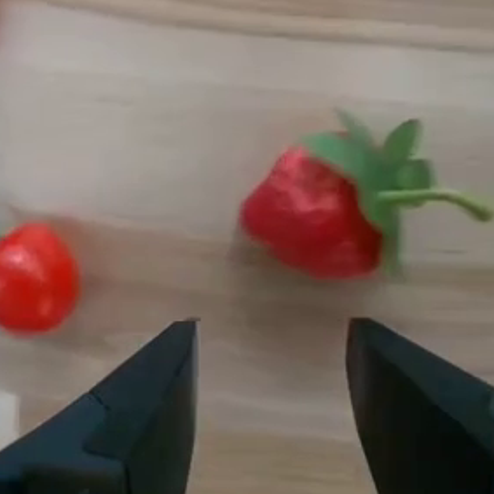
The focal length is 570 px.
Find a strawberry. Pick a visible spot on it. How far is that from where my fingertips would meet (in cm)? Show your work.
Where the fingertips would meet: pixel (279, 345), depth ≈ 10.9 cm
Strawberry: pixel (329, 208), depth ≈ 11.5 cm
Ahead = object depth - fingertip depth = 11.5 - 10.9 = 0.6 cm
Right of the fingertips ≈ 1.1 cm
Down from the fingertips ≈ -2.7 cm
Distance = √(ahead² + right² + down²) = √(0.6² + 1.1² + (-2.7)²) = 3.0 cm
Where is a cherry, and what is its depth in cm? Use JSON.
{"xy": [21, 276], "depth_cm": 13.0}
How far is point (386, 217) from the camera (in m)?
0.12
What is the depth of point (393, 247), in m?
0.12
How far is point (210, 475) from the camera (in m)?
0.16
